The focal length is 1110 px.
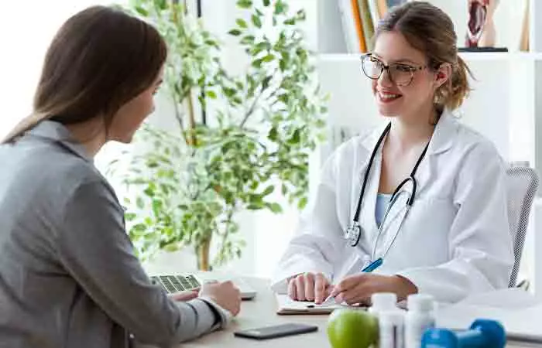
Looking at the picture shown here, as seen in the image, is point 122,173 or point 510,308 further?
point 122,173

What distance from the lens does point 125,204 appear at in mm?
4078

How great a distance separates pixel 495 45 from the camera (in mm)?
3736

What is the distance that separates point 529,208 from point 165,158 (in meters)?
1.61

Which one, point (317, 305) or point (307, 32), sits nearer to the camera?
point (317, 305)

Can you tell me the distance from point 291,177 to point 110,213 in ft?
7.22

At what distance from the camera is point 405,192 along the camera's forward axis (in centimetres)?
274

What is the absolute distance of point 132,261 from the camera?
1.99 metres

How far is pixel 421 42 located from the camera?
2760mm

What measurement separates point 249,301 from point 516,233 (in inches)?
29.0

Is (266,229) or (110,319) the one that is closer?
(110,319)

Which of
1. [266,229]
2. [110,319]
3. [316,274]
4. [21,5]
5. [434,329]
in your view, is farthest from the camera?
[266,229]

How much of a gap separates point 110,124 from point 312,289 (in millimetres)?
619

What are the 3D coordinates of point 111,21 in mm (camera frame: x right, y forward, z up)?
(-293, 2051, 282)

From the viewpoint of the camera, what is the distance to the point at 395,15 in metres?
2.79

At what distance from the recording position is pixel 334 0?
13.1 feet

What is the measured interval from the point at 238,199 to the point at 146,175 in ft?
1.19

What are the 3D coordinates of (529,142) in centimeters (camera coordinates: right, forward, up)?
(85, 364, 10)

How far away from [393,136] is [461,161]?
23cm

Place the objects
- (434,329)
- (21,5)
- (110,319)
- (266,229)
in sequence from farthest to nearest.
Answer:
(266,229) → (21,5) → (110,319) → (434,329)

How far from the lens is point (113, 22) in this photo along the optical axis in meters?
2.05

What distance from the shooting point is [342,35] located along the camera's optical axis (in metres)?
4.05

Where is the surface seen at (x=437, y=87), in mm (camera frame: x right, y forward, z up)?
(426, 2844, 222)
